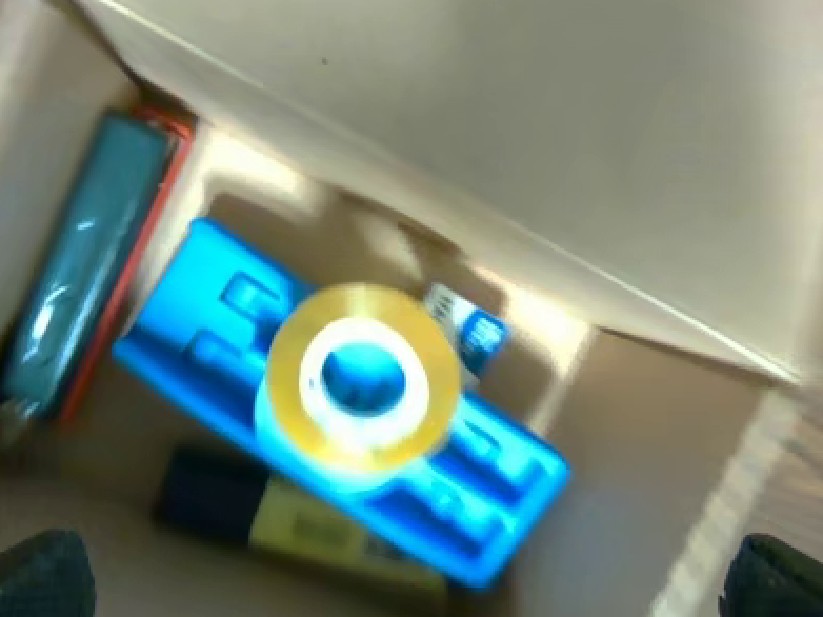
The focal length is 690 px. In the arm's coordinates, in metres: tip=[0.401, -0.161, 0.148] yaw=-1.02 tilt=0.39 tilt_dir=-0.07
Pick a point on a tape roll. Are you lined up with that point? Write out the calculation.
Tape roll: at (363, 361)
Where the gripper would land: (315, 397)
Error right in the picture: about 0.015 m
Error up in the picture: about 0.009 m
Picture right, in the arm's axes = (cos(yaw), sin(yaw)) = (cos(-1.02), sin(-1.02)) = (0.523, -0.852)
Picture up, in the arm's axes = (-sin(yaw), cos(yaw)) = (0.852, 0.523)
Move = error right * picture right + error up * picture up = 0.015 * (0.523, -0.852) + 0.009 * (0.852, 0.523) = (0.016, -0.008) m
Target = tip + move = (0.401, -0.161) + (0.016, -0.008) = (0.417, -0.169) m
Distance to move = sqrt(0.016^2 + (-0.008)^2) = 0.018 m
Lined up (within 0.02 m)? 0.018 < 0.02, so yes
